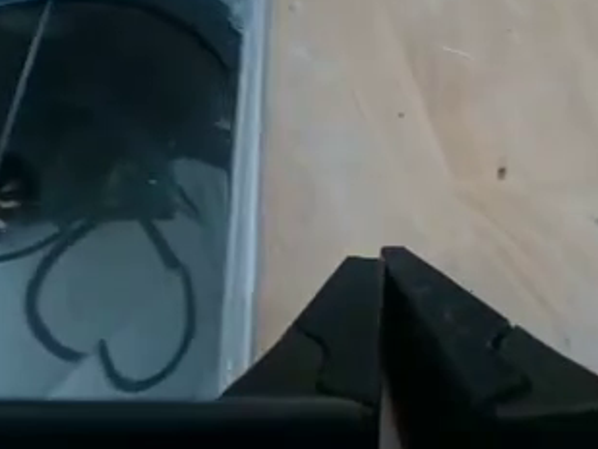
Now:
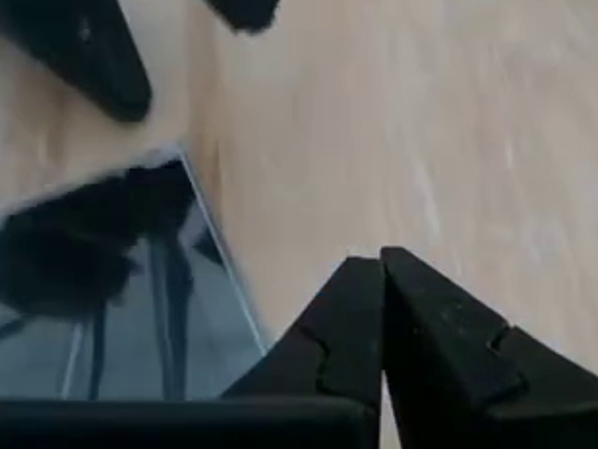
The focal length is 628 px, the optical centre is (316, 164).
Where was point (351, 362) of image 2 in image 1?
on the gripper
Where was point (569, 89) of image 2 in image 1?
out of view
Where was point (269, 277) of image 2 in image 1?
out of view
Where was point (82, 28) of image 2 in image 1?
moved
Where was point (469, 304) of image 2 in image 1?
on the gripper
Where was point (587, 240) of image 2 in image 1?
out of view
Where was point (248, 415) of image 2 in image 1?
on the gripper
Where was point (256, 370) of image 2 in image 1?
on the gripper
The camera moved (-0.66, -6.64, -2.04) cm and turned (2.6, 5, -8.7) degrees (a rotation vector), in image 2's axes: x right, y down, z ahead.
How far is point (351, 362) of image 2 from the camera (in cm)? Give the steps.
Match in image 1: it moves with the camera, so can't triangulate
Estimated depth: about 6.5 cm
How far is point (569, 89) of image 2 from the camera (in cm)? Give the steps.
Match in image 1: out of view, so can't triangulate
Estimated depth: about 20.0 cm
